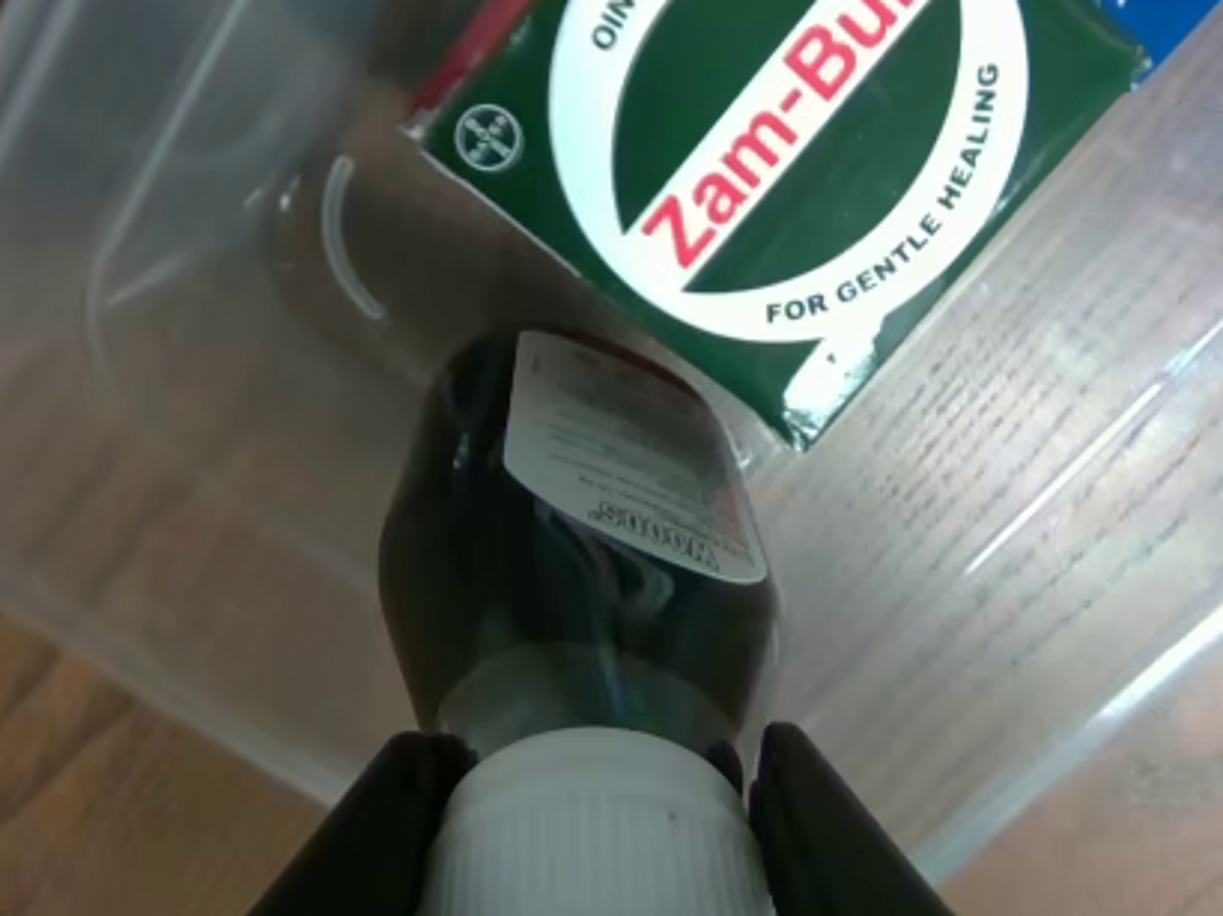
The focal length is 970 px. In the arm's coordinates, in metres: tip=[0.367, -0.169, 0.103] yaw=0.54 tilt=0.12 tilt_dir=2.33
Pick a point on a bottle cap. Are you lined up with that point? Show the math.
Bottle cap: pixel (595, 872)
Going straight down, the gripper lands at: (575, 426)
Gap right in the picture ≈ 0.004 m
Gap up in the picture ≈ 0.009 m (measured in the arm's xy plane; from this camera angle, the point appears below the landing spot)
Picture right, in the arm's axes = (cos(yaw), sin(yaw)) = (cos(0.54), sin(0.54)) = (0.858, 0.514)
Picture up, in the arm's axes = (-sin(yaw), cos(yaw)) = (-0.514, 0.858)
Move = gap right * picture right + gap up * picture up = 0.004 * (0.858, 0.514) + 0.009 * (-0.514, 0.858) = (-0.001, 0.010) m
Target = tip + move = (0.367, -0.169) + (-0.001, 0.010) = (0.366, -0.159) m
Length of the move = sqrt((-0.001)^2 + 0.010^2) = 0.010 m
Lined up (within 0.02 m)? 0.010 < 0.02, so yes
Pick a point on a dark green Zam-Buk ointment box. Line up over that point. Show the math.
Dark green Zam-Buk ointment box: pixel (786, 91)
Going straight down, the gripper lands at: (575, 426)
Gap right in the picture ≈ 0.025 m
Gap up in the picture ≈ 0.064 m
Picture right, in the arm's axes = (cos(yaw), sin(yaw)) = (cos(0.54), sin(0.54)) = (0.858, 0.514)
Picture up, in the arm's axes = (-sin(yaw), cos(yaw)) = (-0.514, 0.858)
Move = gap right * picture right + gap up * picture up = 0.025 * (0.858, 0.514) + 0.064 * (-0.514, 0.858) = (-0.011, 0.068) m
Target = tip + move = (0.367, -0.169) + (-0.011, 0.068) = (0.356, -0.101) m
Length of the move = sqrt((-0.011)^2 + 0.068^2) = 0.069 m
Lined up before moving (within 0.02 m)? 0.069 >= 0.02, so no
